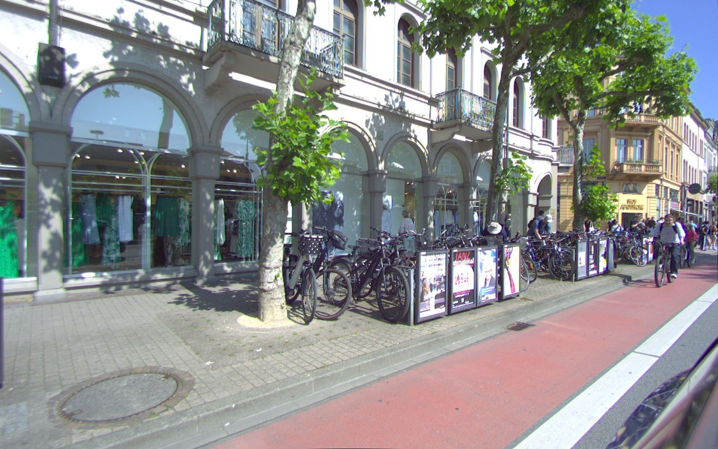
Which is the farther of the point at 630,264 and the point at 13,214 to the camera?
the point at 630,264

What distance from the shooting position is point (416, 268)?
198 inches

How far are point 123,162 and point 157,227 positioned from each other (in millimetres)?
5328

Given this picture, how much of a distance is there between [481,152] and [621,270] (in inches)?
242

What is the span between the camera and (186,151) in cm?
761

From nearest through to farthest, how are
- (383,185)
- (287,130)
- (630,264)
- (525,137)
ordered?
(287,130)
(383,185)
(630,264)
(525,137)

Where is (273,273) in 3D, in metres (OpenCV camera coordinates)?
(-1.13, 0.72, 5.22)

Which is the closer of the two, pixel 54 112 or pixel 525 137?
pixel 54 112

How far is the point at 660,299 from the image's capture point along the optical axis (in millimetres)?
7175

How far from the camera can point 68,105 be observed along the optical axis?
6.18 metres

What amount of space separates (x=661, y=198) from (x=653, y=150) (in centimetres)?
458

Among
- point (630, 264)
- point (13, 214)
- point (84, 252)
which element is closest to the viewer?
point (13, 214)

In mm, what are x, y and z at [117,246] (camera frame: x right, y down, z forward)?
(-4766, 516, 7463)

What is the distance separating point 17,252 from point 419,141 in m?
10.2

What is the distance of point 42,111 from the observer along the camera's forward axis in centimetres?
592

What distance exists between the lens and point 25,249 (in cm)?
665

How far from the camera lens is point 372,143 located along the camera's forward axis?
10.7 meters

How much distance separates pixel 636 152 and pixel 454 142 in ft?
114

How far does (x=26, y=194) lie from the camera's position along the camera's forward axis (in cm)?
665

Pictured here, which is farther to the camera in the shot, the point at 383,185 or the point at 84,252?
the point at 383,185

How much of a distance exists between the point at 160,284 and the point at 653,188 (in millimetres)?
41103

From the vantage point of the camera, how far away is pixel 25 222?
21.8ft

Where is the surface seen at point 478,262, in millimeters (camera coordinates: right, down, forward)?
(1987, 656, 5938)
